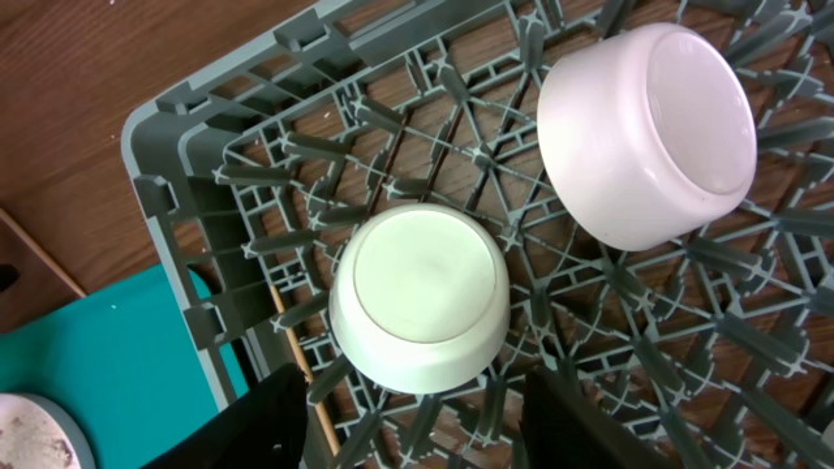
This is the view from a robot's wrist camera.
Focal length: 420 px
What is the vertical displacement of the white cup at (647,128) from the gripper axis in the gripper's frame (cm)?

up: 3.7

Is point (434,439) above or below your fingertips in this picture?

below

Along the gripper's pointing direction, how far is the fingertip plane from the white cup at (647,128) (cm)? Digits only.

11.0

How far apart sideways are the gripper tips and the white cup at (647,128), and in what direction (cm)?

right: 9.9

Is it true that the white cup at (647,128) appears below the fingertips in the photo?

no

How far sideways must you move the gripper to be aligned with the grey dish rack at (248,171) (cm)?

left: 11.8

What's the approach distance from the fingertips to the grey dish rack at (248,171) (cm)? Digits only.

21.6

